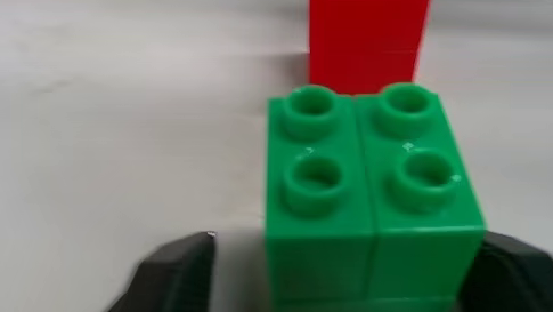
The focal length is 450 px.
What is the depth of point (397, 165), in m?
0.069
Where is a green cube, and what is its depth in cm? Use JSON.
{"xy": [366, 210], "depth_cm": 6.8}
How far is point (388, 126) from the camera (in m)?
0.077
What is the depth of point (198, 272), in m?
0.088
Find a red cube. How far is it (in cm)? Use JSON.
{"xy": [368, 10], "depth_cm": 11.6}
